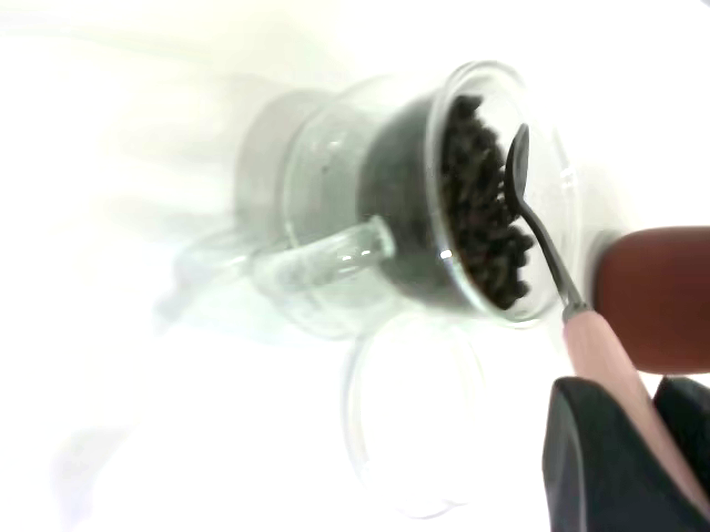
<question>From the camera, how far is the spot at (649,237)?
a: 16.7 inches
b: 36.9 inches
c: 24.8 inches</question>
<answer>a</answer>
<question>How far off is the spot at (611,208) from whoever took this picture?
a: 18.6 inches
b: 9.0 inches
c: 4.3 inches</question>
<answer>a</answer>
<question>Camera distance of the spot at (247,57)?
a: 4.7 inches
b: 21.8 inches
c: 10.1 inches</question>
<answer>c</answer>
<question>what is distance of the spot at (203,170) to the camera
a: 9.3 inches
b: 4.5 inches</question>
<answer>a</answer>
